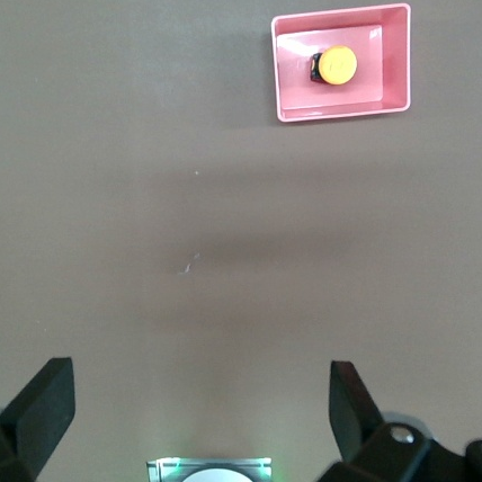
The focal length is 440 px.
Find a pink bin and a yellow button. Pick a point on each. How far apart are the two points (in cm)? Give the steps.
Pink bin: at (396, 55), depth ≈ 48.6 cm
Yellow button: at (339, 64), depth ≈ 44.9 cm
Difference in the image plane ≈ 7.7 cm
Depth difference = 48.6 - 44.9 = 3.7 cm
Total distance = √(difference in the image plane² + depth difference²) = √(7.7² + 3.7²) = 8.5 cm
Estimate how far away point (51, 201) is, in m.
0.579
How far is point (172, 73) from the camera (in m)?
0.533
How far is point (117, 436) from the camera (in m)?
0.676
